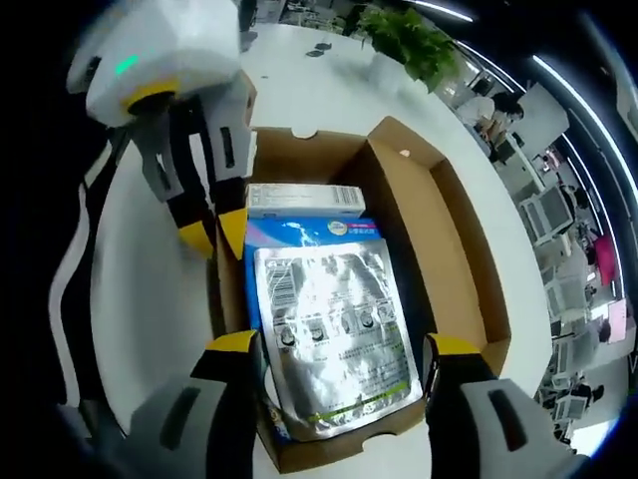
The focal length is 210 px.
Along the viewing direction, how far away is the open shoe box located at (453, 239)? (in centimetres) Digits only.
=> 26.3
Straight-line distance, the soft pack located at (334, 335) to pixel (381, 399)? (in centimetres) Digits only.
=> 7.2
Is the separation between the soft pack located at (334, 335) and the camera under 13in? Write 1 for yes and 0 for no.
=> 1
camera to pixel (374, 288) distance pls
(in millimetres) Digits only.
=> 184
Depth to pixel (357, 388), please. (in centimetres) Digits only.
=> 14.0
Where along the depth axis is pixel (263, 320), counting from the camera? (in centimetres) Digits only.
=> 14.7
